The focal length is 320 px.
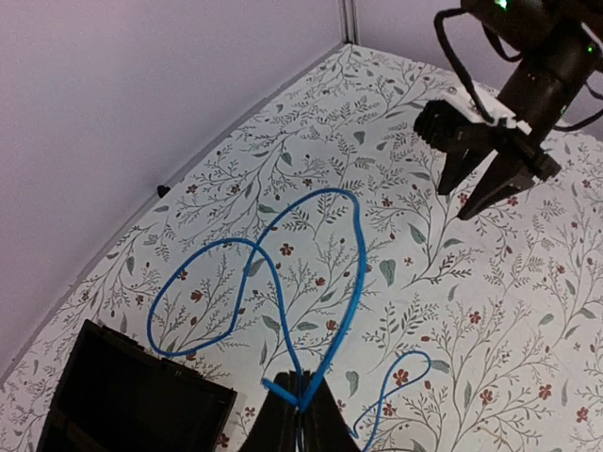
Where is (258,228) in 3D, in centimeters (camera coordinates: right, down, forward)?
(-5.2, 0.9, 41.9)

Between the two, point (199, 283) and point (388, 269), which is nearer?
point (388, 269)

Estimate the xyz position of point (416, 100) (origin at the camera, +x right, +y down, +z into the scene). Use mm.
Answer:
(208, -213, 512)

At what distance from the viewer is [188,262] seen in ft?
1.334

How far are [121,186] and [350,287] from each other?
373mm

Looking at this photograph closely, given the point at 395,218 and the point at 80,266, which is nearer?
the point at 395,218

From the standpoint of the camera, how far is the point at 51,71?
28.3 centimetres

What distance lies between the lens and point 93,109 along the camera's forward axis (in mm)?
358

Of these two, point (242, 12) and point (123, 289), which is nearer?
point (123, 289)

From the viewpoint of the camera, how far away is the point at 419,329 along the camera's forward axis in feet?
1.025

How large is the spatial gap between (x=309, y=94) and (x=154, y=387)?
1.742ft

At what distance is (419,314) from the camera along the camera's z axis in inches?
12.62

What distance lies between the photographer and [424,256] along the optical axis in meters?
0.356

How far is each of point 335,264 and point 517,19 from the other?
30.8 centimetres

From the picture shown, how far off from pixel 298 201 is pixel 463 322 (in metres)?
0.258

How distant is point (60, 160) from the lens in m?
0.350

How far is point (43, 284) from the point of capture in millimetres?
394
